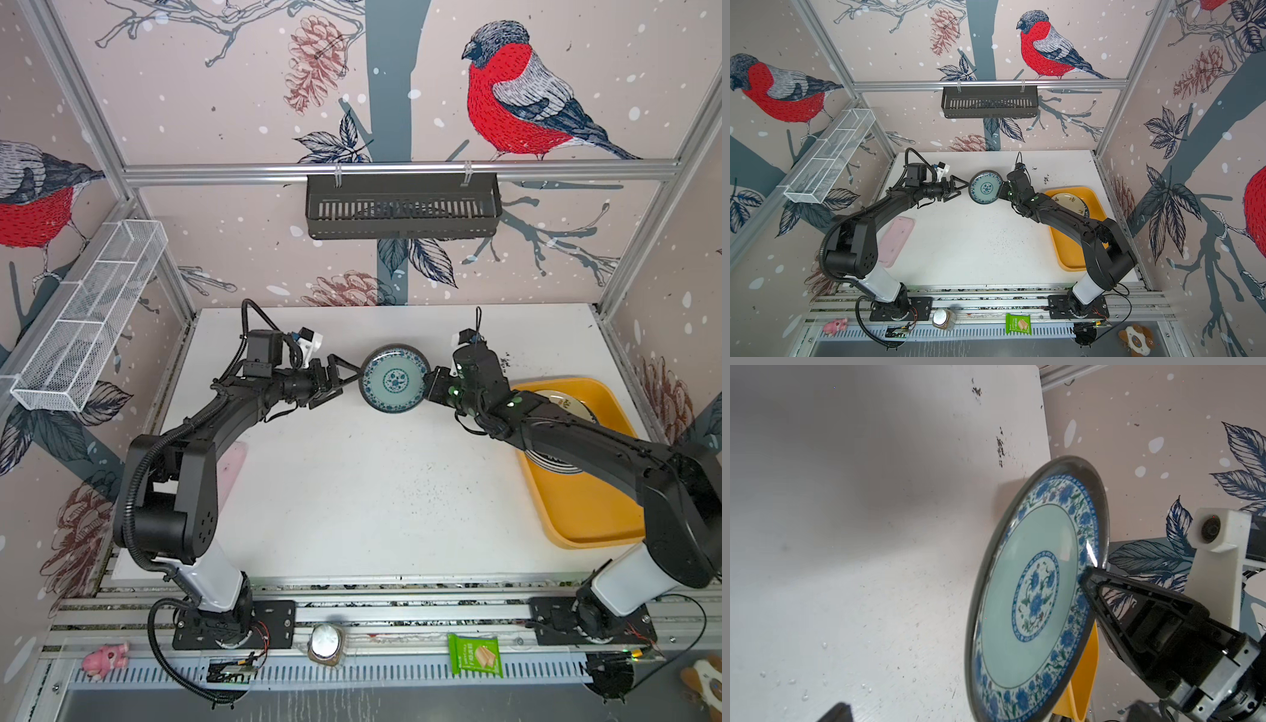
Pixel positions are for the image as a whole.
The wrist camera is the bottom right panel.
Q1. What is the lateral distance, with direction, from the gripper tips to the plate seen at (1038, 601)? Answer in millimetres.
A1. 33 mm to the right.

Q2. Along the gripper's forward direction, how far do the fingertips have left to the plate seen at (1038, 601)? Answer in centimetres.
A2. Approximately 8.6 cm.

